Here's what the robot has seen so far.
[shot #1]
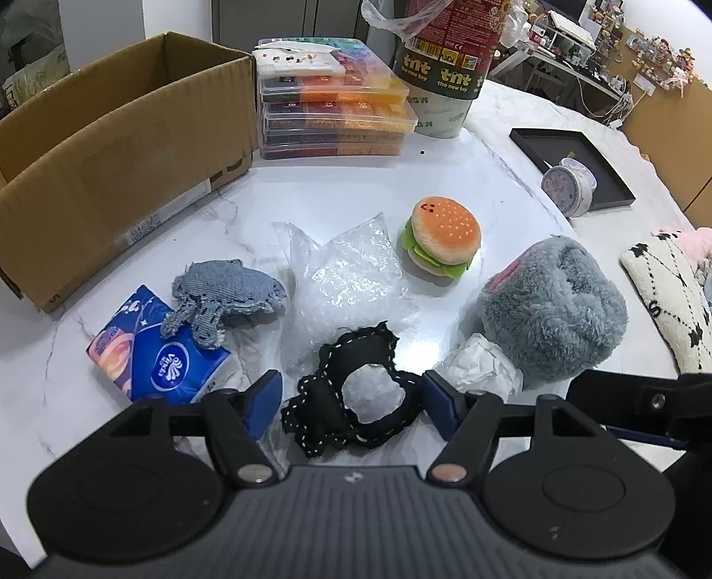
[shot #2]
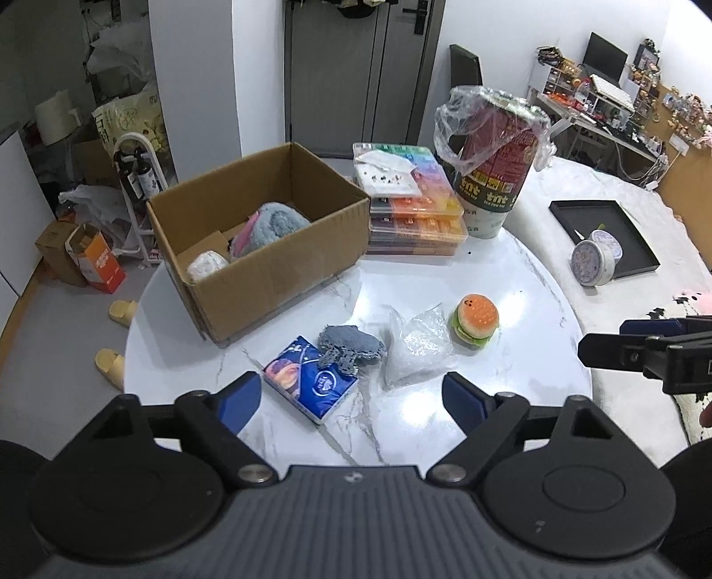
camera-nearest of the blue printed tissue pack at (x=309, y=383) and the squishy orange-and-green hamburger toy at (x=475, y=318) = the blue printed tissue pack
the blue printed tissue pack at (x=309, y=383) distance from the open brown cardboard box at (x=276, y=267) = 10.8 cm
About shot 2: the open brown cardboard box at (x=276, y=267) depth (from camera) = 29.7 cm
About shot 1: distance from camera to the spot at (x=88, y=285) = 17.3 cm
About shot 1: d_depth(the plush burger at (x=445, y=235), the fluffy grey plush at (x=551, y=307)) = 5.1 cm
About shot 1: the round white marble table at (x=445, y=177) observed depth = 28.3 cm
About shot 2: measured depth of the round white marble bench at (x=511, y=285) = 41.5 cm
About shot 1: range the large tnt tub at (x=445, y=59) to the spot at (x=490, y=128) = 79.3 cm
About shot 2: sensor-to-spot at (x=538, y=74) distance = 134.2 cm
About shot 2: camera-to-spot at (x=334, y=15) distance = 122.1 cm
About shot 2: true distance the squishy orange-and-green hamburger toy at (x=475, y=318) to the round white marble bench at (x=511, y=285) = 12.6 cm
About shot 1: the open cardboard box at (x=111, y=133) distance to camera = 12.4 cm
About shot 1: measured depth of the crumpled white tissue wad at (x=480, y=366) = 15.3 cm
